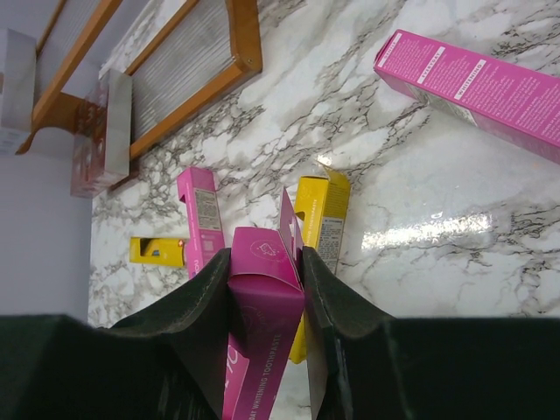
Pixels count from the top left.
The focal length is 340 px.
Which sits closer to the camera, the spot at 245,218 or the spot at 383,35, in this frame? The spot at 383,35.
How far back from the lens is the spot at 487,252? 23.1 cm.
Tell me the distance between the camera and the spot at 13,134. 52.1 cm.
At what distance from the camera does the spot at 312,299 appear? 9.1 cm.
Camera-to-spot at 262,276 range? 12.5 cm.
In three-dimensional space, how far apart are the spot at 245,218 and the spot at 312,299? 31.8 cm.
